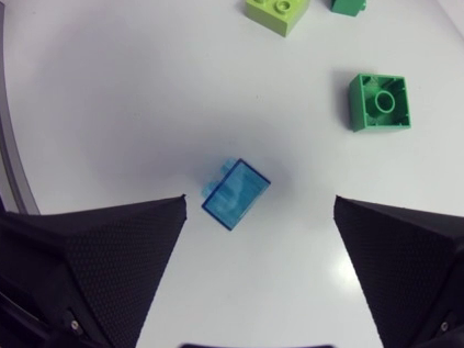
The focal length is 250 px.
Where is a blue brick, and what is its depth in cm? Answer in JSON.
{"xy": [237, 192], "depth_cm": 11.7}
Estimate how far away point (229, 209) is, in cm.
11.6
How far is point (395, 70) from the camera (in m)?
0.155
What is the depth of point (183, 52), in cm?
15.6
